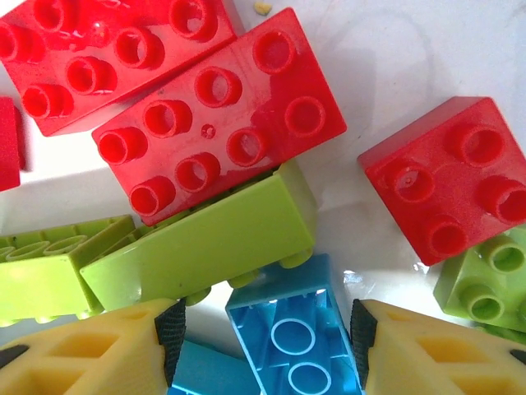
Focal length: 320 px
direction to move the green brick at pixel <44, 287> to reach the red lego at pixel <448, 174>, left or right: right
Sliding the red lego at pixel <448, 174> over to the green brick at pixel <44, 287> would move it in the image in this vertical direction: down.
